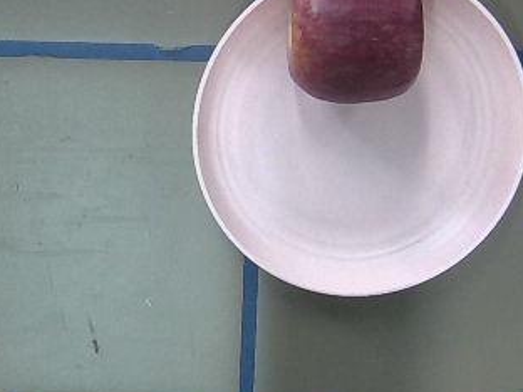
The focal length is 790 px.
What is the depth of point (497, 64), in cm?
45.3
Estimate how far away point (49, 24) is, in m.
0.473
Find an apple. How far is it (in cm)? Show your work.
Location: (356, 42)
Opposite edges: (289, 32), (423, 32)
Span in pixels = 423 - 289 = 134 px
True span ≈ 6.7 cm
Distance from the camera = focal length × true span / span in pixels = 790 × 6.7 / 134 = 39.5 cm
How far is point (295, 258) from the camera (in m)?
0.489
